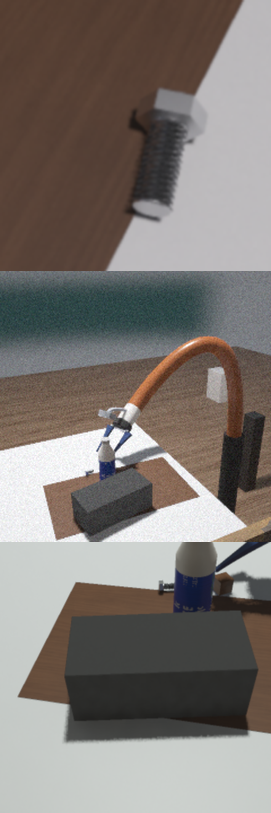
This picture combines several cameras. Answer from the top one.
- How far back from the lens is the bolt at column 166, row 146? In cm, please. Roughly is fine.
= 21
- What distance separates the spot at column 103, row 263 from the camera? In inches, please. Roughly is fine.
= 8
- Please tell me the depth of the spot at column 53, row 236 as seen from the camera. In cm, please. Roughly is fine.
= 21
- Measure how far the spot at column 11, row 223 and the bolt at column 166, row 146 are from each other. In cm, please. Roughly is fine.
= 5
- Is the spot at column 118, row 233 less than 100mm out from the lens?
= No.
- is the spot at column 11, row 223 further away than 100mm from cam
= Yes.
